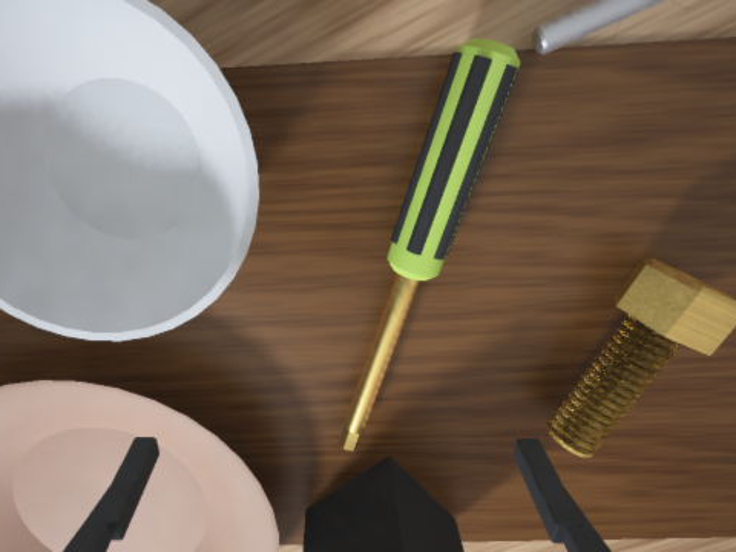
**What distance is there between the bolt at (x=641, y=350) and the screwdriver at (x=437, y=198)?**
It's about 93 millimetres.

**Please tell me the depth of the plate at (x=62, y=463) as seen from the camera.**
Its depth is about 207 millimetres.

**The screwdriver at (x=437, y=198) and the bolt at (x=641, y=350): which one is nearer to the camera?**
The screwdriver sits closer.

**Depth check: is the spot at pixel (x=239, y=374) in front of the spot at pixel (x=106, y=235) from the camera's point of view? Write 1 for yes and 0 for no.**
0

